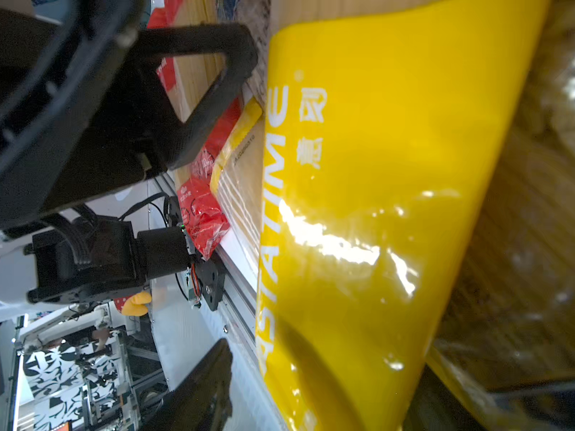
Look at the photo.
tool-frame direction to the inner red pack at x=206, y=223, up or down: down
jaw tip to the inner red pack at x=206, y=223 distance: 7.7 inches
